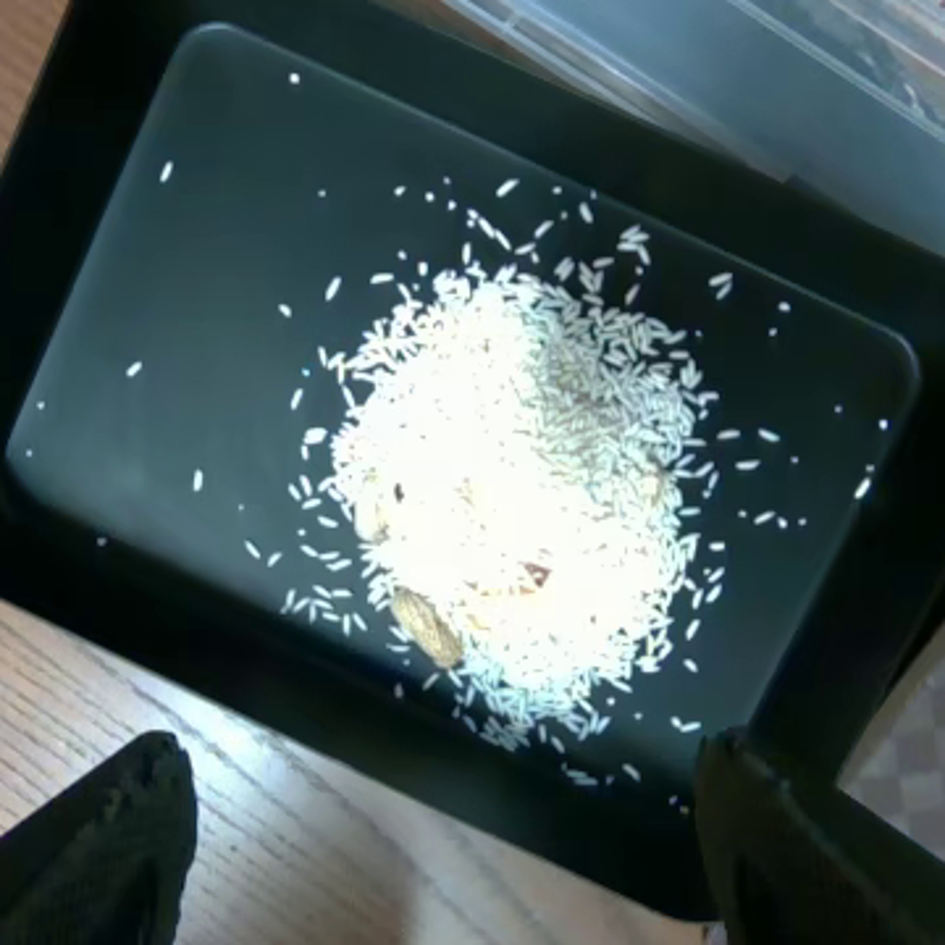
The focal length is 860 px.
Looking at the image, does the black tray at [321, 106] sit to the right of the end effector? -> nope
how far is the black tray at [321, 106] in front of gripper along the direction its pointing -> I'd say 21.0 centimetres.
